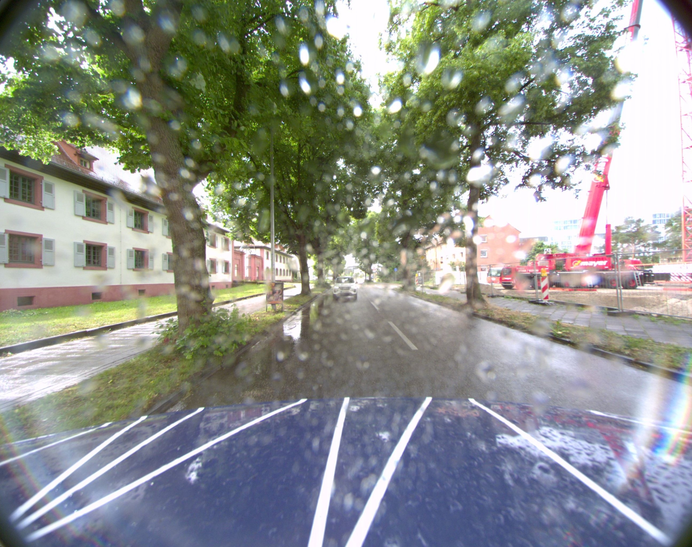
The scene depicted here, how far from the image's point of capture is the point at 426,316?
9598 millimetres

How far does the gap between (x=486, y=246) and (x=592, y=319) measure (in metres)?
40.6

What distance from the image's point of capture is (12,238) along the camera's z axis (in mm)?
11280

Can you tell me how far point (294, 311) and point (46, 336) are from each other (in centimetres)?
691

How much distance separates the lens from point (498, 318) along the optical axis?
8401mm

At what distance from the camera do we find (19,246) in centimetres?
1368

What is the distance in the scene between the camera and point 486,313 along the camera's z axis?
9.26 metres

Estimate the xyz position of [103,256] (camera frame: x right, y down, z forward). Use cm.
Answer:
(-1530, -125, 1525)

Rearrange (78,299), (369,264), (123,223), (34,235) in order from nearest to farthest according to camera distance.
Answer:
(34,235) → (78,299) → (123,223) → (369,264)

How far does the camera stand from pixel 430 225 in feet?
68.1

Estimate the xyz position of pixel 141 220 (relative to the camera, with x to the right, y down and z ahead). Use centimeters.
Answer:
(-1568, -422, 1846)

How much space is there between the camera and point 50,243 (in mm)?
12491

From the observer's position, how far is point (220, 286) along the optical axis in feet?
95.3

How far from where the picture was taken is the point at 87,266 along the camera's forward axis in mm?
14480

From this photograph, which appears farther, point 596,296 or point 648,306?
point 596,296

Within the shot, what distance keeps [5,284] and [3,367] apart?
447 inches

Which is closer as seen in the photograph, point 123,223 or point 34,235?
point 34,235

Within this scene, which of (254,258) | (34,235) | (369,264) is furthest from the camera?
(369,264)

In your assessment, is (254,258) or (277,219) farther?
(254,258)

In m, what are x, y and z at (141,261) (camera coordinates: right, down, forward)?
(-15.47, -1.15, 18.31)

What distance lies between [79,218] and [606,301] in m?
37.0

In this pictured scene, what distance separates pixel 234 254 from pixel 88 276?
18599mm

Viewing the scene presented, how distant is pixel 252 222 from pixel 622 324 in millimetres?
22136
